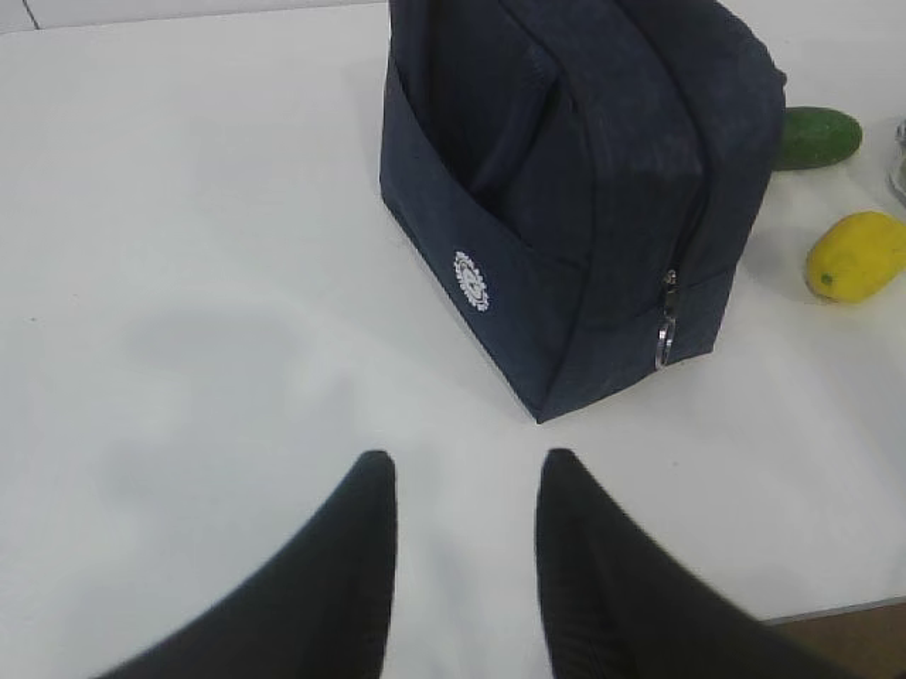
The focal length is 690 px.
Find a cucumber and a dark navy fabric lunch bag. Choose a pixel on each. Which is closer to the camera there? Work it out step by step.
Cucumber: at (823, 137), depth ≈ 52.4 cm
Dark navy fabric lunch bag: at (576, 159), depth ≈ 27.6 cm
Depths: 27.6 < 52.4
Answer: dark navy fabric lunch bag
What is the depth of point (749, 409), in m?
0.409
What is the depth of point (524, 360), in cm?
37.6
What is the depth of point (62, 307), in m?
0.434
